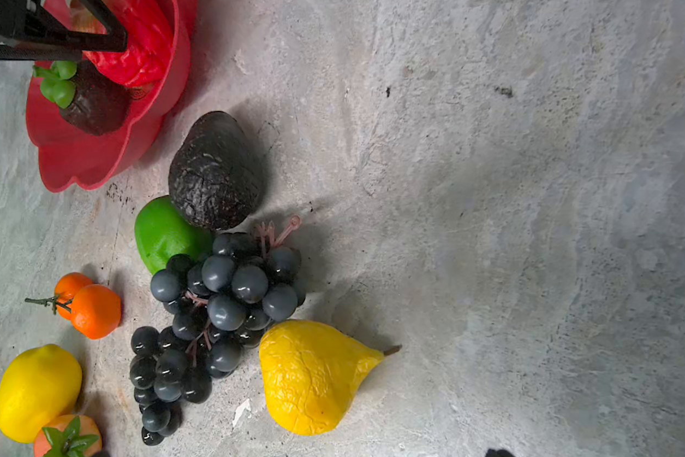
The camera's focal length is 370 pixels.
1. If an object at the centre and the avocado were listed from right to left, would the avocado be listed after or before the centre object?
after
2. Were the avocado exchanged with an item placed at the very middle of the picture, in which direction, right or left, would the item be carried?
left
